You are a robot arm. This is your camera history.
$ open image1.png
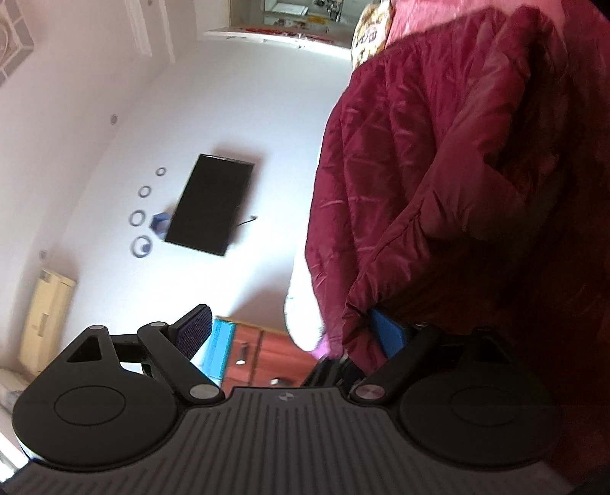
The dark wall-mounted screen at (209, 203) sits 1.80 m from the camera.
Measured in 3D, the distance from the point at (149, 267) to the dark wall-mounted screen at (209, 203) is 0.60 m.
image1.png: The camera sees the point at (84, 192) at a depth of 1.89 m.
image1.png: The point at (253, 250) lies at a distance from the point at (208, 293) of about 0.39 m.
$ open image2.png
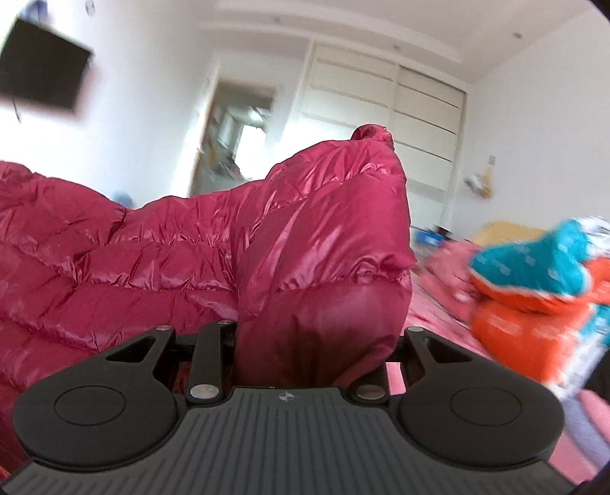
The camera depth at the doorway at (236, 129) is 3.06 m.
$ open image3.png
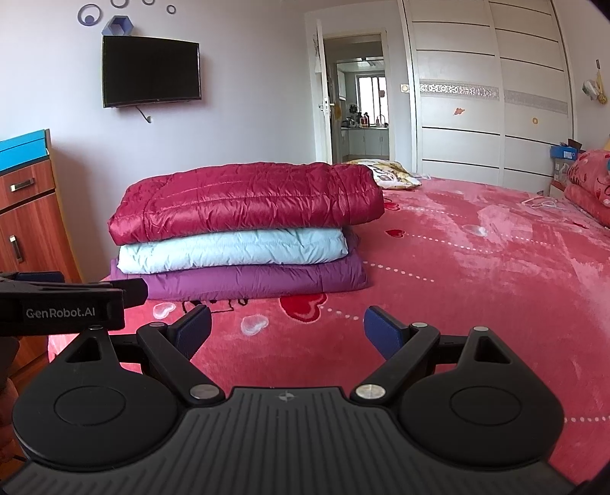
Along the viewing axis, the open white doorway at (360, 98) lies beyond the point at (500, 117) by 1.24 m.
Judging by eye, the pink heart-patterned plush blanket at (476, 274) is 0.52 m from the camera.
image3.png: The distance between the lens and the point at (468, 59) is 1.70 m.
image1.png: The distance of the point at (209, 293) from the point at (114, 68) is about 2.25 m.
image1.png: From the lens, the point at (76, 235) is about 1.78 m away.
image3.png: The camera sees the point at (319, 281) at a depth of 0.51 m.
